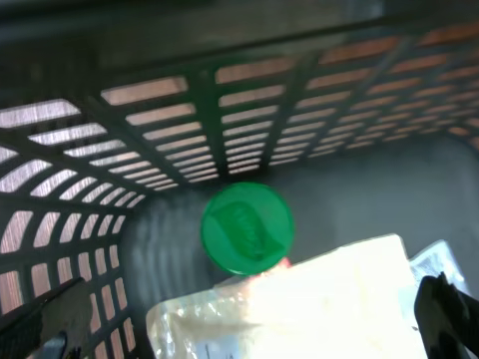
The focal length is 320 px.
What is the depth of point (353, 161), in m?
0.316
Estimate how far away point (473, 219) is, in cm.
31.9
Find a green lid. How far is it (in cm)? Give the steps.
Position in the image: (246, 220)
Edges: (214, 196), (278, 260)
Size in pixels = sqrt((278 - 214)^2 + (260 - 196)^2) = 91 px
Actual size ≈ 6.2 cm
Distance from the camera = focal length * actual size / size in pixels = 320 * 6.2 / 91 = 21.8 cm
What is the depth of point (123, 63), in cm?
8.8
